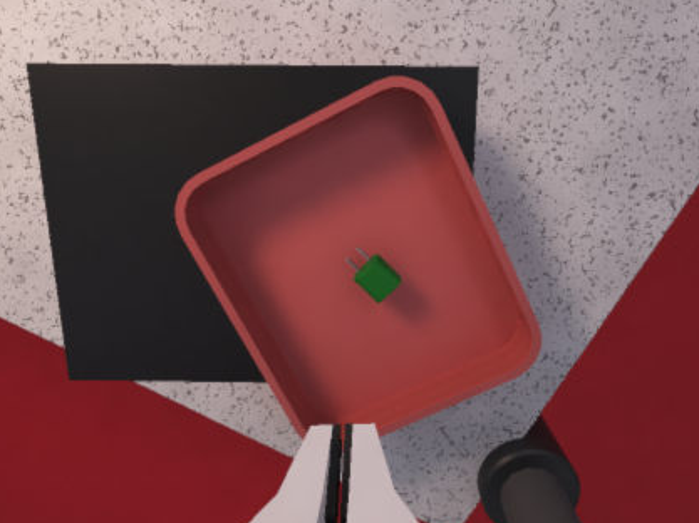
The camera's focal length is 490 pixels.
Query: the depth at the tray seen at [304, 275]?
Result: ~0.421 metres.
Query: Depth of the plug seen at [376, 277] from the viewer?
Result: ~0.394 metres.
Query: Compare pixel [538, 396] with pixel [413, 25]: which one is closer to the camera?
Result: Pixel [413, 25].
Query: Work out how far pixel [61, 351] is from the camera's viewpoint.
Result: ~1.292 metres.
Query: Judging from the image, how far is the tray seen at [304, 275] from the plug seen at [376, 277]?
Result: ~0.066 metres.
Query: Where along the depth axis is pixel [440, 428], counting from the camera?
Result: ~0.454 metres.
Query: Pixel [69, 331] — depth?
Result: ~0.448 metres.
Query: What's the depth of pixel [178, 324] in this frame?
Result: ~0.441 metres.
